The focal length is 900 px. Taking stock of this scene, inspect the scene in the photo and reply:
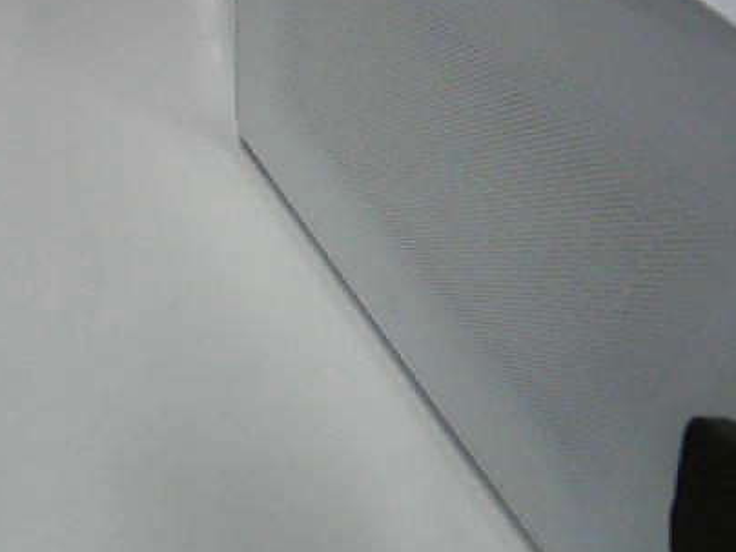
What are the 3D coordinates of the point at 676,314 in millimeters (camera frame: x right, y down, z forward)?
(90, 11, 268)

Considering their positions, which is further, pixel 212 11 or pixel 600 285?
pixel 212 11

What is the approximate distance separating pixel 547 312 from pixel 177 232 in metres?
0.245

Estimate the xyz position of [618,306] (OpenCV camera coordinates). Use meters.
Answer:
(0.079, 0.010, 0.289)

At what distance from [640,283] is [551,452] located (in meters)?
0.104

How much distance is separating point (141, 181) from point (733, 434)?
44.7cm

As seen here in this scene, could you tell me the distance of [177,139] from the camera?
21.48 inches

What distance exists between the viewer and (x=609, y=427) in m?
0.317

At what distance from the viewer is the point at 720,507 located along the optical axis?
0.112 meters

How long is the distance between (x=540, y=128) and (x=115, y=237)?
278 mm

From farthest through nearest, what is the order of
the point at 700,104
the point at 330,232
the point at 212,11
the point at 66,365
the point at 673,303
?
1. the point at 212,11
2. the point at 330,232
3. the point at 66,365
4. the point at 673,303
5. the point at 700,104

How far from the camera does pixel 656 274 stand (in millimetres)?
270

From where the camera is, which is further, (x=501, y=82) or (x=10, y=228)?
(x=10, y=228)

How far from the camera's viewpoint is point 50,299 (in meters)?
0.458

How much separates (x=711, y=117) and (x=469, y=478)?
22.9 centimetres

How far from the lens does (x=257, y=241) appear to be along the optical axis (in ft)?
1.629

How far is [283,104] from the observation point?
466 mm

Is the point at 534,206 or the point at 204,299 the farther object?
the point at 204,299

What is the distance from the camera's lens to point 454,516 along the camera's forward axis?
402mm

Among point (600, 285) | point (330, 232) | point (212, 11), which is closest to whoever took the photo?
point (600, 285)

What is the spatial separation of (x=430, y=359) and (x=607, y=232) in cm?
16.0

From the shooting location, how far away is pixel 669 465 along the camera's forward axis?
0.295 meters

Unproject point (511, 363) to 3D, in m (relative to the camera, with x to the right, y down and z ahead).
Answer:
(0.056, 0.034, 0.359)
